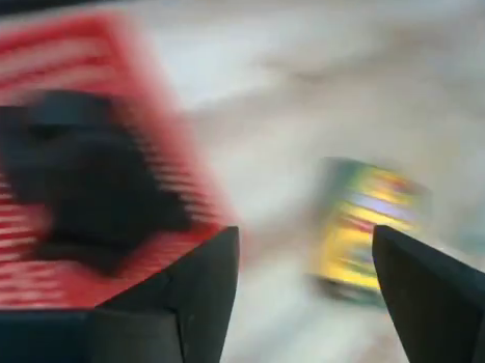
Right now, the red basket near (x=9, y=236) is 7 in from the gripper tips.
